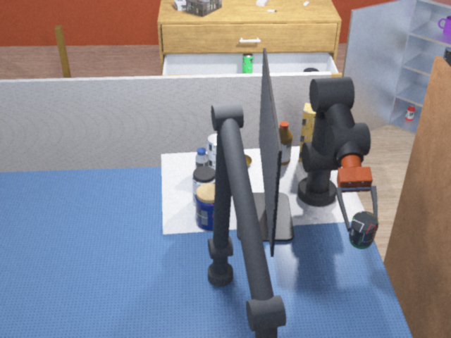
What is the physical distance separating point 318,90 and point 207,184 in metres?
0.423

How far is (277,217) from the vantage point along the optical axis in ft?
5.553

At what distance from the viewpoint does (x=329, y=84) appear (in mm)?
1516

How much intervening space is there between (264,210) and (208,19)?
4.428 feet

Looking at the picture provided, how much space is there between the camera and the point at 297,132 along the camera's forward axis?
227.5cm

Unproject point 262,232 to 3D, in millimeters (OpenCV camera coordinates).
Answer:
(110, 189, 1637)

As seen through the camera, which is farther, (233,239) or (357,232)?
(233,239)

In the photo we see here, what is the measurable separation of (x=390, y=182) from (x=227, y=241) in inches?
72.56

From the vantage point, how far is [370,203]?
2.867 meters

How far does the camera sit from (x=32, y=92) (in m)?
2.093

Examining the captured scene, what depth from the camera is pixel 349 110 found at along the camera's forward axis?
153.6 cm

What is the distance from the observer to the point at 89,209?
1734 millimetres

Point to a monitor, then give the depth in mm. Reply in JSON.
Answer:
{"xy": [270, 171], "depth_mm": 1412}

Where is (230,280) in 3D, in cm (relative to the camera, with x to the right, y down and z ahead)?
(1.2, 29.9, 148.1)

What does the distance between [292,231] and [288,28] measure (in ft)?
4.606

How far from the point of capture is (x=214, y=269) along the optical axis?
4.823ft

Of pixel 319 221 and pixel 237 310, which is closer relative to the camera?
pixel 237 310

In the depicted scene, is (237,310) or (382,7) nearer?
(237,310)
